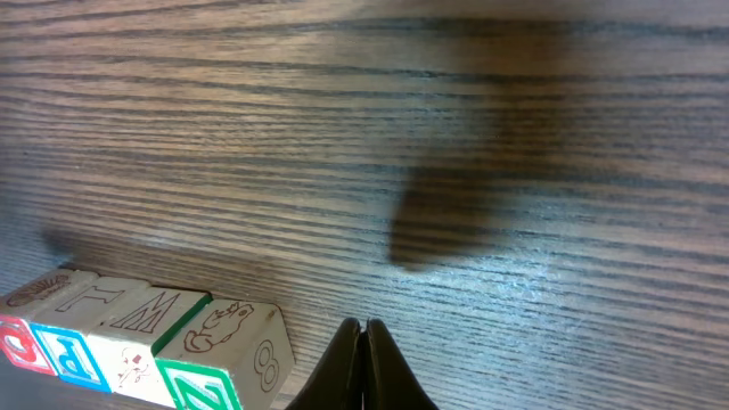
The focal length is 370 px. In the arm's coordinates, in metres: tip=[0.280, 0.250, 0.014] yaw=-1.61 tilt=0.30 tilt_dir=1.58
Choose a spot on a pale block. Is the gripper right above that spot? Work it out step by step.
Pale block: pixel (62, 325)
Where the gripper would land: (382, 285)
Gap right in the picture ~ -0.111 m
Gap up in the picture ~ -0.023 m
Picture right, in the arm's axes = (cos(yaw), sin(yaw)) = (cos(-1.61), sin(-1.61)) = (-0.039, -0.999)
Picture up, in the arm's axes = (-sin(yaw), cos(yaw)) = (0.999, -0.039)
Move = gap right * picture right + gap up * picture up = -0.111 * (-0.039, -0.999) + (-0.023) * (0.999, -0.039) = (-0.019, 0.112) m
Target = tip + move = (0.280, 0.250) + (-0.019, 0.112) = (0.261, 0.362) m
Distance to move = sqrt((-0.019)**2 + 0.112**2) = 0.114 m
Lined up (within 0.02 m)? 0.114 >= 0.02, so no
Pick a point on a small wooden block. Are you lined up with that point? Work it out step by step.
Small wooden block: pixel (226, 359)
Where the gripper would land: (382, 285)
Gap right in the picture ~ -0.042 m
Gap up in the picture ~ -0.019 m
Picture right, in the arm's axes = (cos(yaw), sin(yaw)) = (cos(-1.61), sin(-1.61)) = (-0.039, -0.999)
Picture up, in the arm's axes = (-sin(yaw), cos(yaw)) = (0.999, -0.039)
Move = gap right * picture right + gap up * picture up = -0.042 * (-0.039, -0.999) + (-0.019) * (0.999, -0.039) = (-0.017, 0.043) m
Target = tip + move = (0.280, 0.250) + (-0.017, 0.043) = (0.263, 0.293) m
Distance to move = sqrt((-0.017)**2 + 0.043**2) = 0.046 m
Lined up (within 0.02 m)? 0.046 >= 0.02, so no
